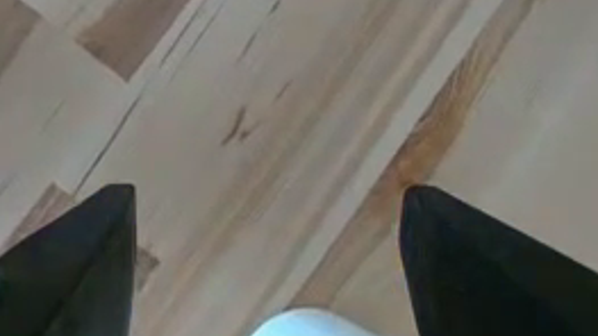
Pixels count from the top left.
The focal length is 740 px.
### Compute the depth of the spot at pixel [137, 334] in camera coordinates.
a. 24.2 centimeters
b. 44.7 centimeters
a

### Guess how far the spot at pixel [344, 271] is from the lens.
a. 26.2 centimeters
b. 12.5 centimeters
a

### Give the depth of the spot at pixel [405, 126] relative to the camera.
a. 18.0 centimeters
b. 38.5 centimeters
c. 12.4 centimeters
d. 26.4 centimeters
d

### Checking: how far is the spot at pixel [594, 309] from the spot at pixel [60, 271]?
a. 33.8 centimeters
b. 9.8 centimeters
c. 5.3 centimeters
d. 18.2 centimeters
c

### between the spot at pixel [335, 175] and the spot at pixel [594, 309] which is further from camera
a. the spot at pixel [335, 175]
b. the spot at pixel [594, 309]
a

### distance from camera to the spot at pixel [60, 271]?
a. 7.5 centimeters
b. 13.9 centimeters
a

